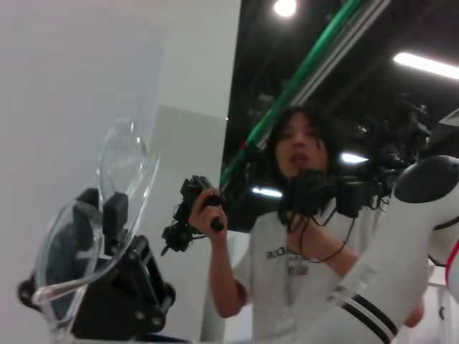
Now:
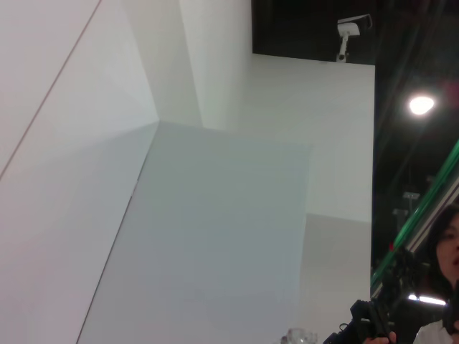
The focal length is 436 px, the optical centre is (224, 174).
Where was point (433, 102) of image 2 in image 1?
[296, 4]
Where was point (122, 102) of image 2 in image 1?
out of view
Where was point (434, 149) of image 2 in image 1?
[292, 54]
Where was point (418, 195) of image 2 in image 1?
[272, 97]
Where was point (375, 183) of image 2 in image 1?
[235, 83]
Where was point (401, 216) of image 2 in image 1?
[255, 116]
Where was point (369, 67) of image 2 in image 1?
out of view
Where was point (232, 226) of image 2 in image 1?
[70, 107]
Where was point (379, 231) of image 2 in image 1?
[234, 130]
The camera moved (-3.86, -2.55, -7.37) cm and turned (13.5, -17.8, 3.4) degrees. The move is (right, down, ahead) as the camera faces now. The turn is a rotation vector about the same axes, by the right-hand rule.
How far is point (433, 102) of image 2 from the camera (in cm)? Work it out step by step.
Match in image 1: (296, 4)
Lens distortion: small
With the camera's turn undone = (296, 4) rotated by (-13.5, 17.8, -3.4) degrees = (430, 96)
Parallax in y = 96 - 102 = -6 px, too small to triangulate
Depth by eye ≈ 351.7 cm
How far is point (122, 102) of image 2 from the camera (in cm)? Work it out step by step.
Match in image 1: out of view, so can't triangulate
Depth by eye ≈ 87.0 cm
